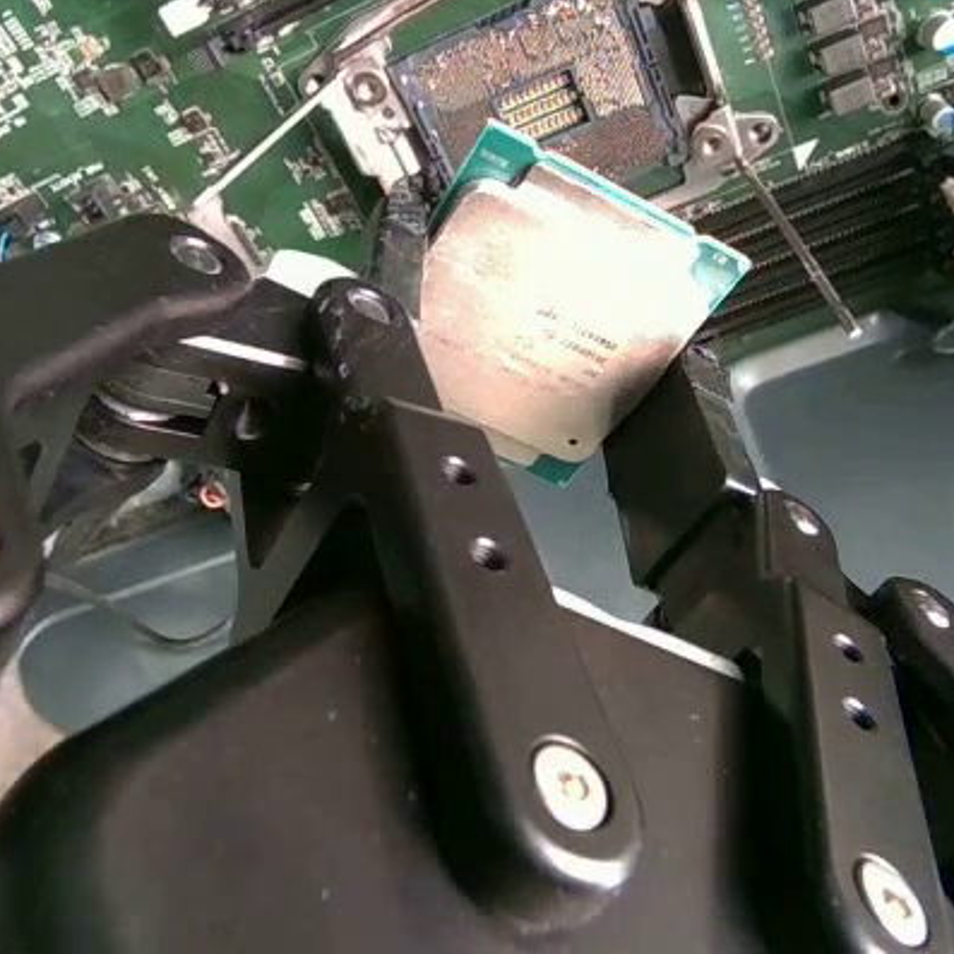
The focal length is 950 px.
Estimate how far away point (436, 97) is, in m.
0.229
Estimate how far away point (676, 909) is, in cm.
6.6
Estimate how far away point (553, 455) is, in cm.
15.6
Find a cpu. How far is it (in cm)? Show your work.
Position in the image: (561, 306)
Edge pixels: (425, 244), (658, 373)
Span in the image = sqrt((658 - 425)^2 + (373 - 244)^2) = 266 px
Actual span ≈ 4.1 cm
Depth = focal length * actual span / span in the image = 950 * 4.1 / 266 = 14.6 cm
